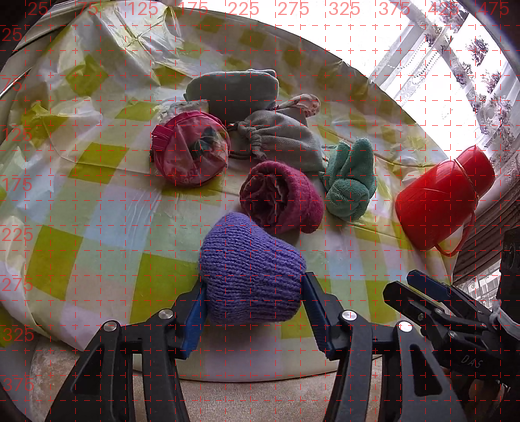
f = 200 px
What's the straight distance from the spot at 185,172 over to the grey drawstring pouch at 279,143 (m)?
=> Around 0.109 m.
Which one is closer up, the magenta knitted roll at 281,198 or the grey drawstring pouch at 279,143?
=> The magenta knitted roll.
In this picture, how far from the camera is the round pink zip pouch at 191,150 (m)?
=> I'd estimate 0.163 m.
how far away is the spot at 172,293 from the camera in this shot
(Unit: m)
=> The depth is 0.127 m.
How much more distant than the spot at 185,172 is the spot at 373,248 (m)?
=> About 0.067 m.
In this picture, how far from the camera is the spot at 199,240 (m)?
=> Looks like 0.156 m.
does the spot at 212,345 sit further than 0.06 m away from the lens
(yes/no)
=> yes
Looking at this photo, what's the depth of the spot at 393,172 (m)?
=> The camera is 0.429 m from the spot at 393,172.
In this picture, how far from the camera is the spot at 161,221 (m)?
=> I'd estimate 0.152 m.
